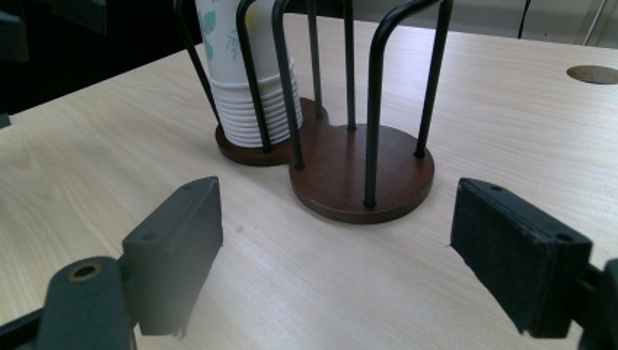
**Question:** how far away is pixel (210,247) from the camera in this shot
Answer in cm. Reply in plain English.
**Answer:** Estimated at 9.0 centimeters.

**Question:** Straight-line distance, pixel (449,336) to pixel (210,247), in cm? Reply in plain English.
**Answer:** I get 12.6 centimeters.

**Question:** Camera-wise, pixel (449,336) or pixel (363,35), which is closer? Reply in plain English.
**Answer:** It looks like pixel (449,336) is nearer.

